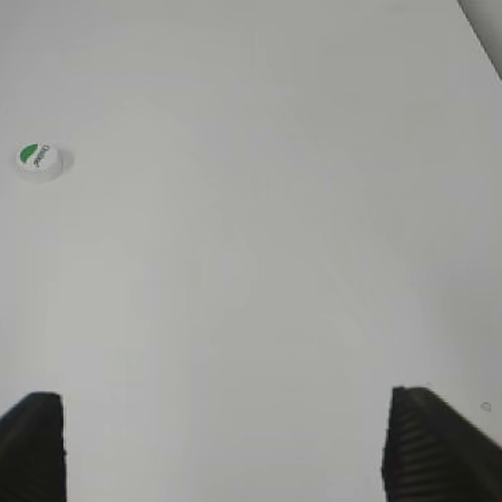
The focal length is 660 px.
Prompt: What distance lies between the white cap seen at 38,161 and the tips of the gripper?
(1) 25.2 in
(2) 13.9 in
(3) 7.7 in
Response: 2

